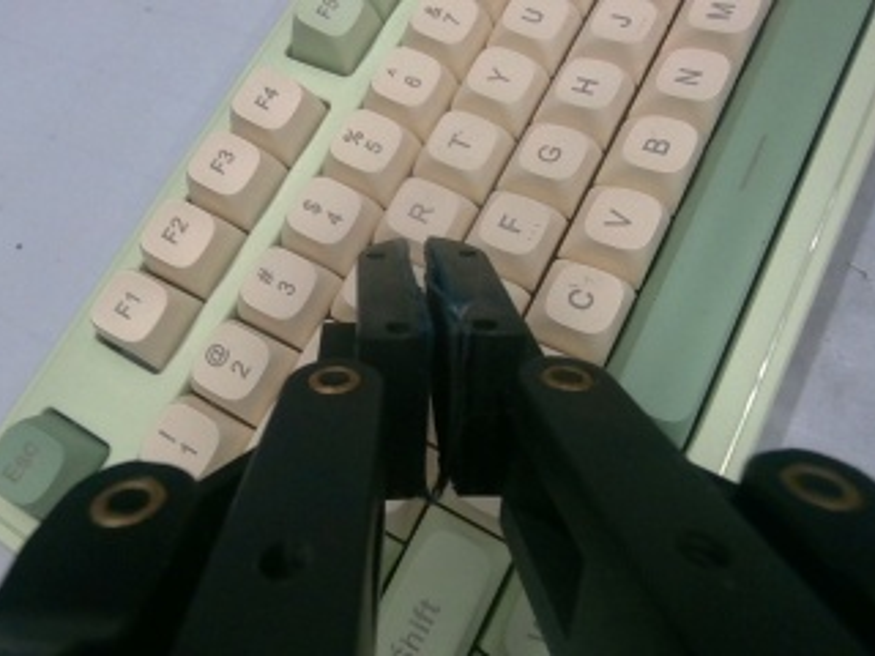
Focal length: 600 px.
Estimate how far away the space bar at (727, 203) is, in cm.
11.1
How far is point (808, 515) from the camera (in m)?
0.058
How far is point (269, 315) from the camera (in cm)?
12.3
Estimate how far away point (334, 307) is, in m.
0.125
